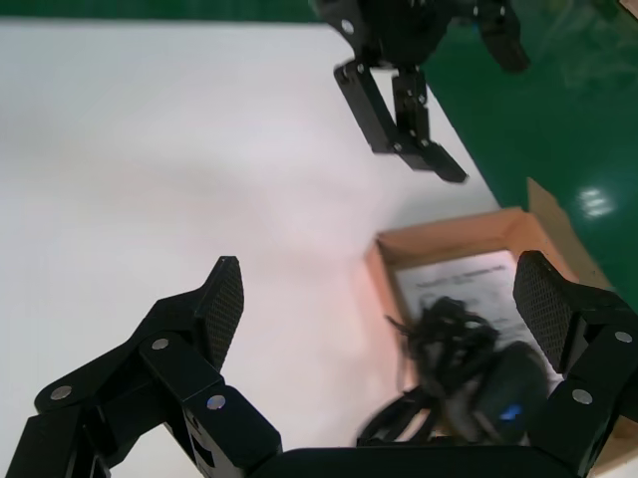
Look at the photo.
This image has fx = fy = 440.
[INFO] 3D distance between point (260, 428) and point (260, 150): 48.0 centimetres.
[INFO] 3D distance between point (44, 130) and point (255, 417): 51.8 centimetres.
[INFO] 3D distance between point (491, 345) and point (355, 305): 13.7 centimetres.
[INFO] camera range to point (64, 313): 38.6 centimetres.
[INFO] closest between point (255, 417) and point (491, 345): Point (255, 417).
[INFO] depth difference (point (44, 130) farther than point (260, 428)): 41.0 centimetres.
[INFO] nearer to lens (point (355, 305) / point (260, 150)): Point (355, 305).
